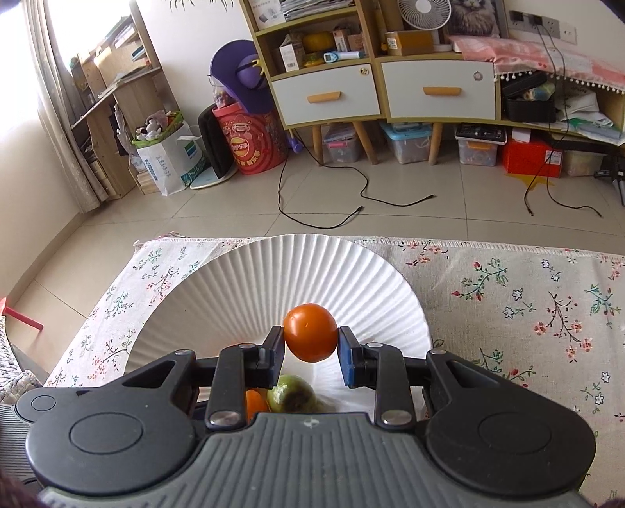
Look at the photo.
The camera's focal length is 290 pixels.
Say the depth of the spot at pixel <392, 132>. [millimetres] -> 923 millimeters
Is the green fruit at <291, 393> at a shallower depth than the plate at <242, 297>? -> yes
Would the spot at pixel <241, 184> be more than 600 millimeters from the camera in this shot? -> yes
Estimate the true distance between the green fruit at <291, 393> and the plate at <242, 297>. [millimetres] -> 100 millimeters
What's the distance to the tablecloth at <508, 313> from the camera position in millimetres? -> 172 millimeters
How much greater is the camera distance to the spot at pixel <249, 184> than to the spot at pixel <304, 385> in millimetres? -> 1035 millimeters
